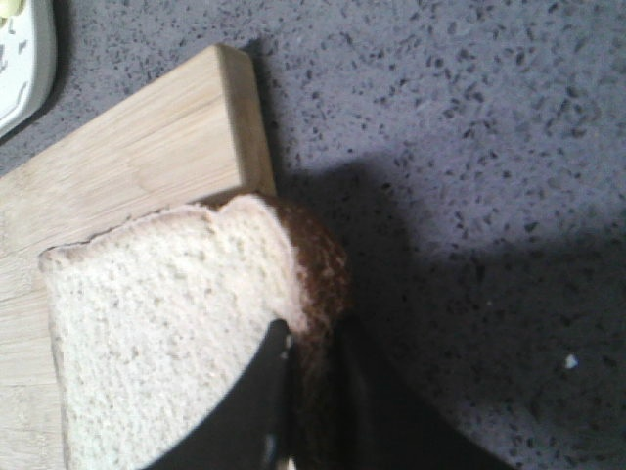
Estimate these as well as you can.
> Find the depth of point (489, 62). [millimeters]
128 mm
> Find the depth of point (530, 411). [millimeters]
121 mm
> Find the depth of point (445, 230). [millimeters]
134 mm
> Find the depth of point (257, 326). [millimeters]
127 mm
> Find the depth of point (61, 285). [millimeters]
188 mm
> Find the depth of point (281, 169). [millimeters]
168 mm
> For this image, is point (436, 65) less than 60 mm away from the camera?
nope
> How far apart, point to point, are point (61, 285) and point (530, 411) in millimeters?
167 mm
